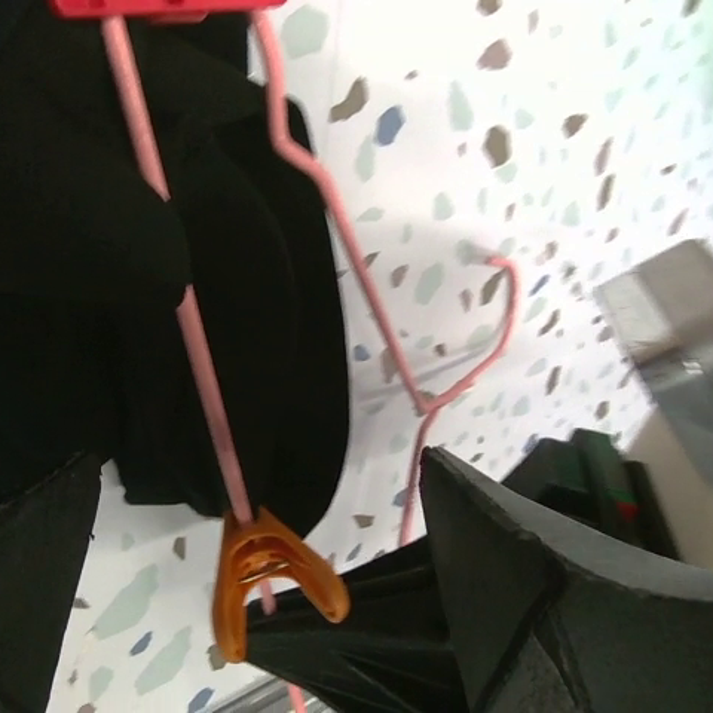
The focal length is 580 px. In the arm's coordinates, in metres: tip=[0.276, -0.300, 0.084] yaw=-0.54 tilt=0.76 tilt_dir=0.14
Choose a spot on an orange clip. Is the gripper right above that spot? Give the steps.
Orange clip: at (262, 550)
Where the gripper would land: (189, 401)
Offset right in the image ≈ -0.002 m
Offset up in the image ≈ -0.028 m
Image right, in the arm's axes = (cos(yaw), sin(yaw)) = (cos(-0.54), sin(-0.54)) = (0.858, -0.514)
Image up, in the arm's axes = (-sin(yaw), cos(yaw)) = (0.514, 0.858)
Move = offset right · image right + offset up · image up = -0.002 · (0.858, -0.514) + (-0.028) · (0.514, 0.858) = (-0.016, -0.023) m
Goal = tip + move = (0.276, -0.300) + (-0.016, -0.023) = (0.260, -0.323) m
Length of the move = √((-0.016)² + (-0.023)²) = 0.028 m
Lined up (within 0.02 m)? 0.028 ≥ 0.02, so no
